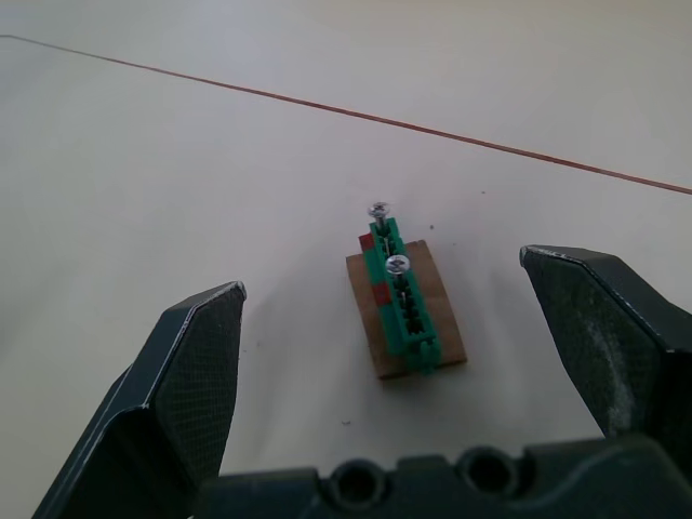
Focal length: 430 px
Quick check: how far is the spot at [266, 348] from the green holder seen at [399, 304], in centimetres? 4.2 cm
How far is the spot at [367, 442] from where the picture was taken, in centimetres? 10.3 cm
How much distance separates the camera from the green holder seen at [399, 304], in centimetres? 10.5 cm
